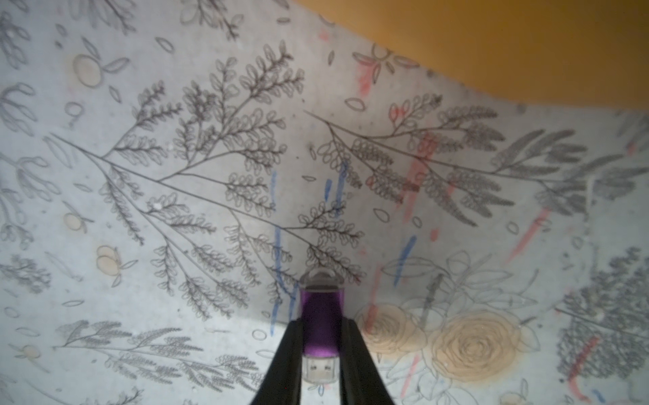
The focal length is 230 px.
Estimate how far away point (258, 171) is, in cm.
8.1
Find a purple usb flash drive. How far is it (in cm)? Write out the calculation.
Pixel: (321, 283)
Endpoints: (321, 268), (321, 383)
Apparent size = 383 - 268 = 115 px
True size ≈ 4.8 cm
Depth = focal length · true size / apparent size = 230 · 4.8 / 115 = 9.6 cm
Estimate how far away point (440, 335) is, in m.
0.099
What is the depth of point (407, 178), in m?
0.079
